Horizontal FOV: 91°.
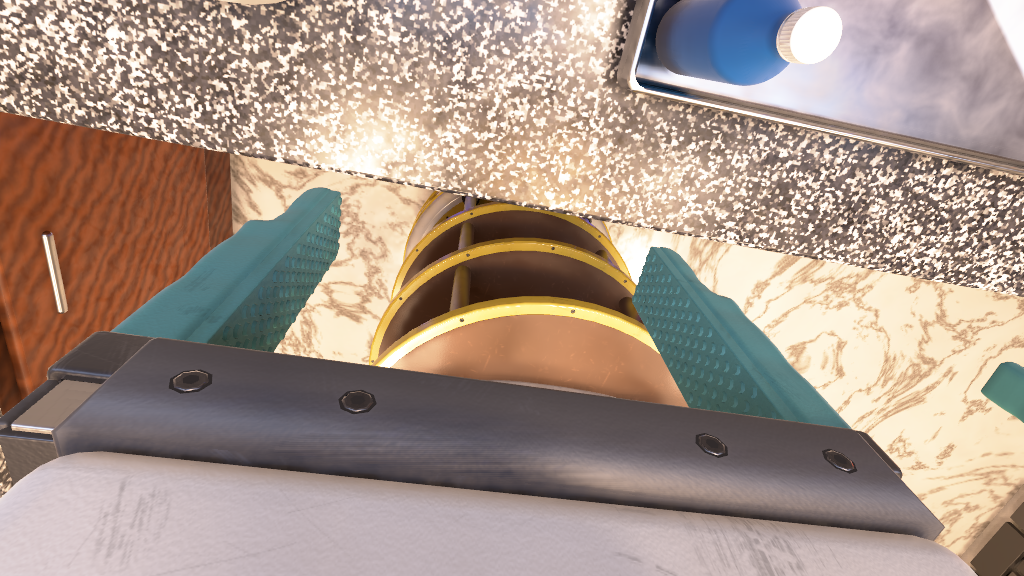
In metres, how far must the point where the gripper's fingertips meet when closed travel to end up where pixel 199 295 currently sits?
0.10

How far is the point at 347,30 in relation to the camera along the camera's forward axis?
1.668 ft

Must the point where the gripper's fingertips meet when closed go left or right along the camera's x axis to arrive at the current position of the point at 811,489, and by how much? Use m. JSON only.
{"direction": "right", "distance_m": 0.047}

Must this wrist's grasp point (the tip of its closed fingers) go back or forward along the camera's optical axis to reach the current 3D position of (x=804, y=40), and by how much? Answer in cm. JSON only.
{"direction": "forward", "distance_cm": 12.6}

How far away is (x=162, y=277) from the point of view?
114.6cm

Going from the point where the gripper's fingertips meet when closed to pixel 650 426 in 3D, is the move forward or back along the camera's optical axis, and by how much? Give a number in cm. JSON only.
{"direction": "back", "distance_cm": 11.0}

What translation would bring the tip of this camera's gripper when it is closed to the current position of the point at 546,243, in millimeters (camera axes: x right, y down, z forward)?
(65, -62, 680)

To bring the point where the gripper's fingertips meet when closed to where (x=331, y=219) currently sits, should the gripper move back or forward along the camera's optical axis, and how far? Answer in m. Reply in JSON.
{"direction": "back", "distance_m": 0.023}

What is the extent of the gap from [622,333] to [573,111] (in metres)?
0.30

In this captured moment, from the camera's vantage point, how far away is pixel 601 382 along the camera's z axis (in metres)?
0.72

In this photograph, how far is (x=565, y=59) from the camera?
529 millimetres

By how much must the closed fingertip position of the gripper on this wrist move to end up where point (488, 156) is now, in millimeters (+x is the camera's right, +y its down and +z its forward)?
(-21, -134, 384)

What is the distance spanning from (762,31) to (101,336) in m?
0.40

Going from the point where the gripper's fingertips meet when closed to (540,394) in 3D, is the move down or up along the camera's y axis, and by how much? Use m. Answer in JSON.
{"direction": "down", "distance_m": 0.030}

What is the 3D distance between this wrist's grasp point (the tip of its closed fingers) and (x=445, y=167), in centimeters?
41.2

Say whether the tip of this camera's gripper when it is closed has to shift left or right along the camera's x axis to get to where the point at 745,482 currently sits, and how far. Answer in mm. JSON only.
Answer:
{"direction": "right", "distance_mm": 37}

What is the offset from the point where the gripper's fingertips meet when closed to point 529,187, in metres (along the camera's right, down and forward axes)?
(0.026, -0.102, 0.402)

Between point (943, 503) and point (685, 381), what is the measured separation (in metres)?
2.88

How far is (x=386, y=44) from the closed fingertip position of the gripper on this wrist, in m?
0.42

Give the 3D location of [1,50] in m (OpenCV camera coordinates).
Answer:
(-0.506, -0.236, 0.503)
